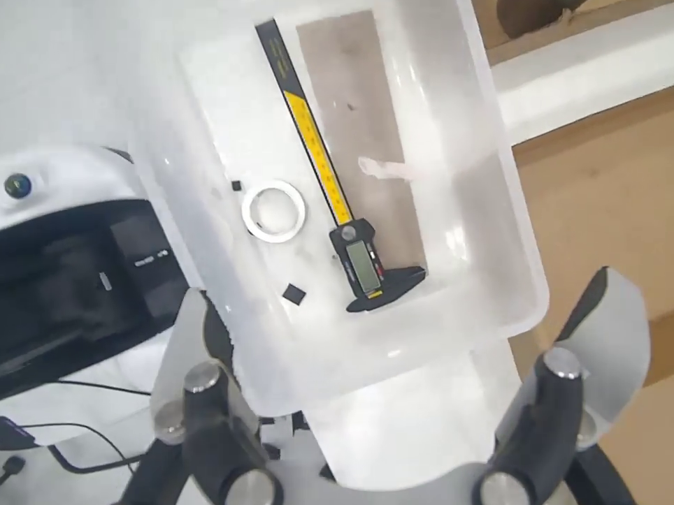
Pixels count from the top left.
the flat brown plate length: 0.198 m
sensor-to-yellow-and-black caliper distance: 0.266 m
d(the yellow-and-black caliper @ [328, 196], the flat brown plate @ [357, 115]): 0.068 m
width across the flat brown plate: 0.057 m
